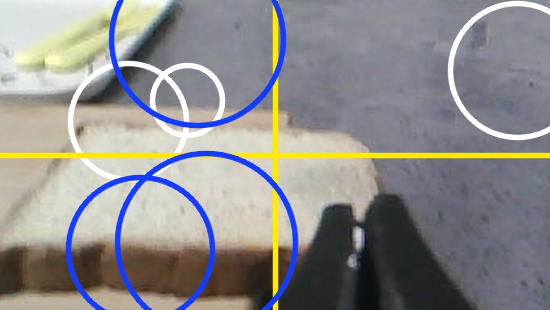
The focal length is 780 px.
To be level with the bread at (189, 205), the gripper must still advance 16 centimetres.
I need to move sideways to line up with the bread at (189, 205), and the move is 7 centimetres to the left.
